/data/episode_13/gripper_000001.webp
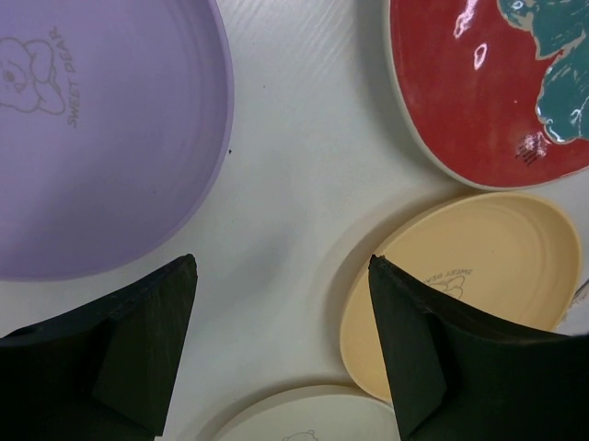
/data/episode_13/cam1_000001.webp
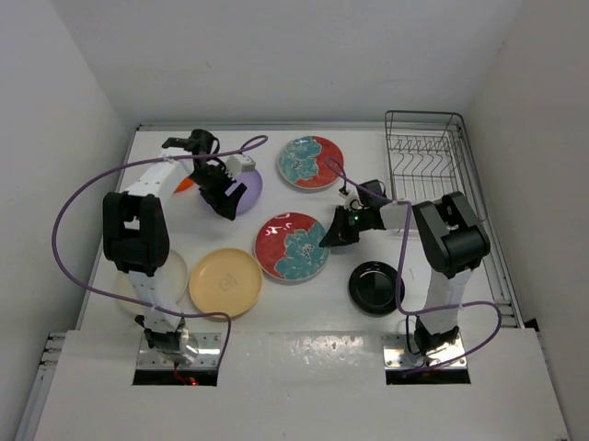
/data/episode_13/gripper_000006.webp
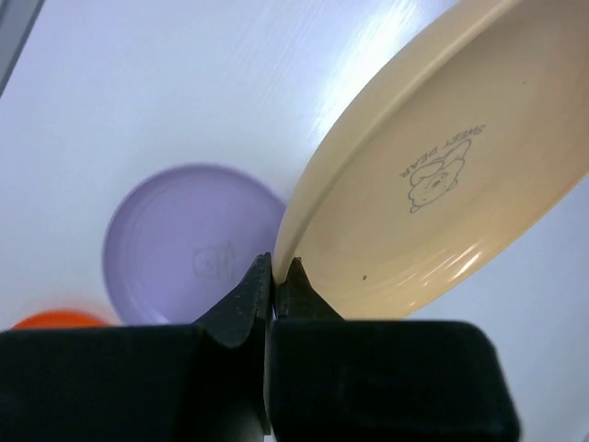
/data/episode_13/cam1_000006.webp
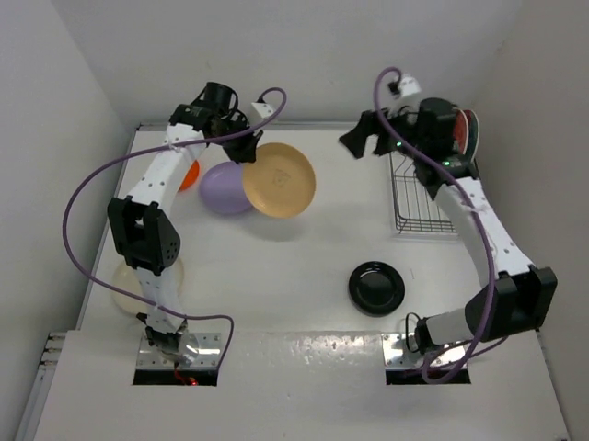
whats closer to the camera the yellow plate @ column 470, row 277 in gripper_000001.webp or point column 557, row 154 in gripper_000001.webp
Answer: Point column 557, row 154 in gripper_000001.webp
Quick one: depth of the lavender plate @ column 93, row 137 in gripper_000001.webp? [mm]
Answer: 191 millimetres
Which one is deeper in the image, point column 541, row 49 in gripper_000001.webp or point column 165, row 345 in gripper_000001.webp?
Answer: Point column 541, row 49 in gripper_000001.webp
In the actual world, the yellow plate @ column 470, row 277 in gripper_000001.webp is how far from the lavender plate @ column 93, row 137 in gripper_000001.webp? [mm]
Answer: 282 millimetres
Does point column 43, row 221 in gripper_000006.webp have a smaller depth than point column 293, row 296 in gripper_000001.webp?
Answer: No
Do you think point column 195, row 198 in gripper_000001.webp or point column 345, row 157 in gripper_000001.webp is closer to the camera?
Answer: Point column 195, row 198 in gripper_000001.webp
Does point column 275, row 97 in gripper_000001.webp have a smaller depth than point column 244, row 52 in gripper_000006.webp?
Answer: Yes
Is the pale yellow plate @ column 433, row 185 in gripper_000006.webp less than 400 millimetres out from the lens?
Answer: Yes
